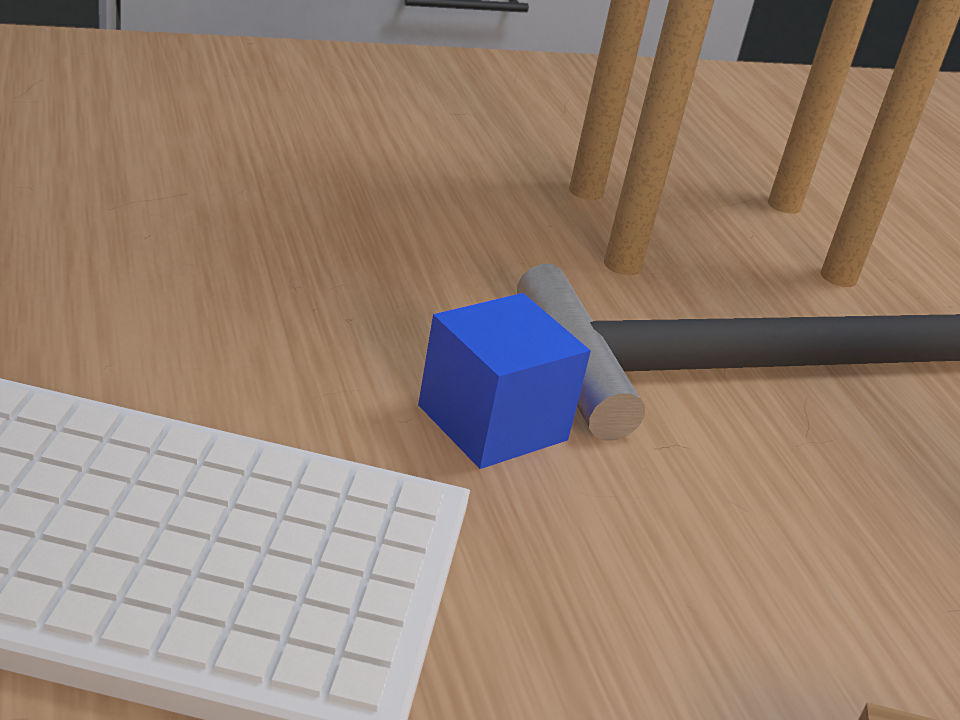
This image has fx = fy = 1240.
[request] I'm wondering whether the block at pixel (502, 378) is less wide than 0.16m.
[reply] Yes.
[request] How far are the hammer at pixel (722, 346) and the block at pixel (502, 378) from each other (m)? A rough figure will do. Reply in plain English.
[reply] My estimate is 0.15m.
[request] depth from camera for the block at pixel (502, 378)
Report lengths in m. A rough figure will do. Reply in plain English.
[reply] About 0.50m from the camera.
